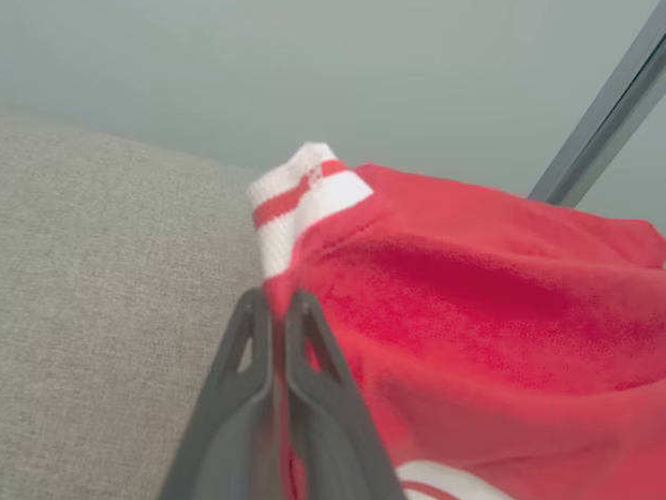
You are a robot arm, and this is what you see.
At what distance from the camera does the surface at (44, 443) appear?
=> Estimated at 15.2 centimetres.
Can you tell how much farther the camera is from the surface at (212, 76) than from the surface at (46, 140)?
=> About 24.3 centimetres.
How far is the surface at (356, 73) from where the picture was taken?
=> Its depth is about 55.1 centimetres.
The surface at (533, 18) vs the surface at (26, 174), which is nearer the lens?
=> The surface at (26, 174) is closer.
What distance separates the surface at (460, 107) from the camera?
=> I'd say 58.8 centimetres.
